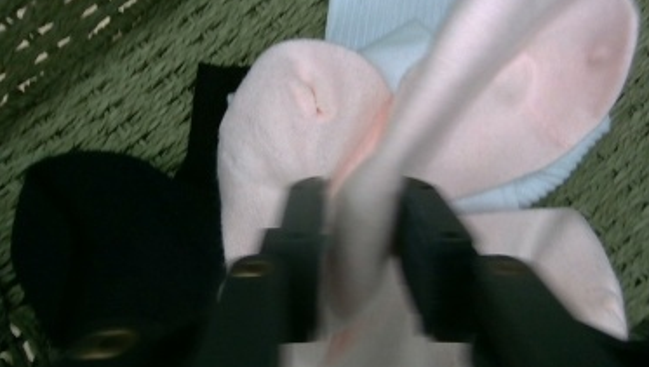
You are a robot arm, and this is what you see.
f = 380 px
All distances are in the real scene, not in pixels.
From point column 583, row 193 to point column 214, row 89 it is 163 mm.
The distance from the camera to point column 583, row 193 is 163 mm.
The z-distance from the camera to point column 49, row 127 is 160 mm.
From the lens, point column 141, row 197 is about 138 mm away.
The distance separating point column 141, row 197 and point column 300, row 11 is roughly 103 mm.
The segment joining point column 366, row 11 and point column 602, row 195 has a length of 130 mm.
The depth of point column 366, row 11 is 159 mm.
